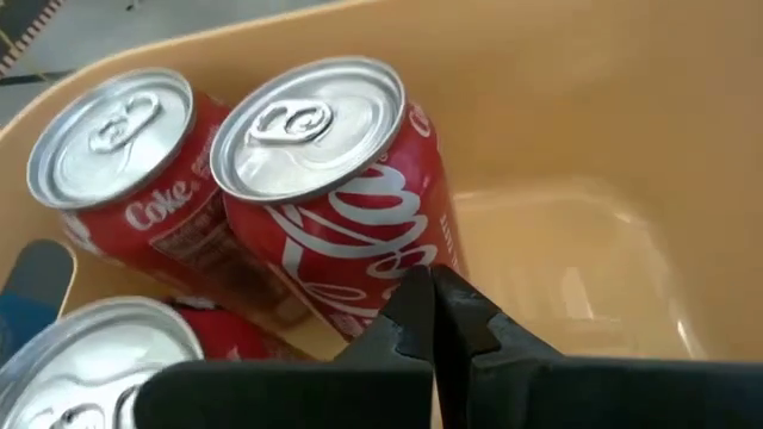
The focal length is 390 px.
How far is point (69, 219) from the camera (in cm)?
10.8
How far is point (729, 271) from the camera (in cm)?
16.1
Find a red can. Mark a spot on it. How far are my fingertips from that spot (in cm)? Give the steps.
Where the fingertips would meet: pixel (424, 281), depth: about 10.9 cm
Red can: pixel (329, 172), depth: about 8.6 cm
Ahead = object depth - fingertip depth = 8.6 - 10.9 = -2.3 cm
Right of the fingertips: about -2.3 cm
Down from the fingertips: about -2.8 cm
Distance = sqrt(ahead^2 + right^2 + down^2) = sqrt((-2.3)^2 + (-2.3)^2 + (-2.8)^2) = 4.3 cm
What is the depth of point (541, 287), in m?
0.188
